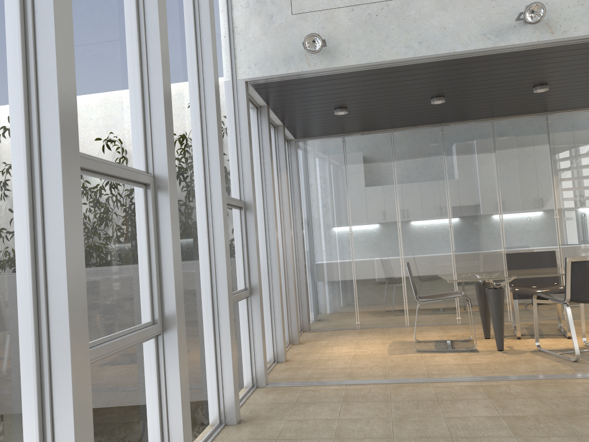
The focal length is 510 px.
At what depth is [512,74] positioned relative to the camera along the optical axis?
16.2 feet

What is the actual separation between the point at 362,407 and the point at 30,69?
300 cm

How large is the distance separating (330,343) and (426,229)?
2061mm

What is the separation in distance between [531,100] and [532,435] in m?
4.27

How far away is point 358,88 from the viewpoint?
16.5 ft

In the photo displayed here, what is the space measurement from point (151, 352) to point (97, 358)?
1.84ft

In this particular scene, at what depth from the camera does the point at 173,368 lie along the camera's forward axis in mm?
2620

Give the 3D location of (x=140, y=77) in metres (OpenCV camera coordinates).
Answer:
(-0.81, -0.75, 2.69)

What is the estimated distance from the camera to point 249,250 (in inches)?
175

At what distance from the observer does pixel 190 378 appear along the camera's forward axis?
3.04 metres

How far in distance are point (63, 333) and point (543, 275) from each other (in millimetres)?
4557

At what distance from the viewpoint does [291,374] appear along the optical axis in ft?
15.6

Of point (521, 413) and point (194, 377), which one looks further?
point (521, 413)

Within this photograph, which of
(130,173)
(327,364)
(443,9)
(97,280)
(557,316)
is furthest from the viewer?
(557,316)

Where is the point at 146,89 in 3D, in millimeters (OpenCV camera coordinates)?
(-783, -694, 2695)

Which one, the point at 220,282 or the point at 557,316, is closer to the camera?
the point at 220,282

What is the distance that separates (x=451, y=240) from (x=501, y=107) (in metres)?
1.81

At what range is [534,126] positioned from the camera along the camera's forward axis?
22.0ft

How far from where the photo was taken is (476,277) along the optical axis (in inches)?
207

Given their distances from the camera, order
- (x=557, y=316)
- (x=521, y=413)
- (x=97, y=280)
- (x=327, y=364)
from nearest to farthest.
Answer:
(x=97, y=280) → (x=521, y=413) → (x=327, y=364) → (x=557, y=316)

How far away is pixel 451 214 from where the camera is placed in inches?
269

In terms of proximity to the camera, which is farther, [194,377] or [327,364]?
[327,364]

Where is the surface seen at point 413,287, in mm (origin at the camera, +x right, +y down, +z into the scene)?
(1247, 698, 5356)
